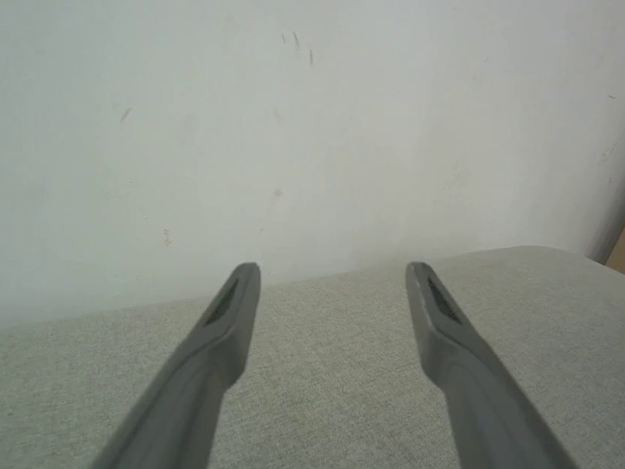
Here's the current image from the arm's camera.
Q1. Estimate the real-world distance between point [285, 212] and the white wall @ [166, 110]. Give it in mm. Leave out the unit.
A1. 176

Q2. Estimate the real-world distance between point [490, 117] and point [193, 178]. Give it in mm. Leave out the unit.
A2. 439

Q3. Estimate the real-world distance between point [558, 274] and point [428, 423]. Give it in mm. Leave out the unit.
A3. 330

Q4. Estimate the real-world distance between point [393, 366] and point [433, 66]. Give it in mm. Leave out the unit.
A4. 384

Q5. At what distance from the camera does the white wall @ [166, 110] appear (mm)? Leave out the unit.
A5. 364

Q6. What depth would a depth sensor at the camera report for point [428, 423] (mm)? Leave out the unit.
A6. 209

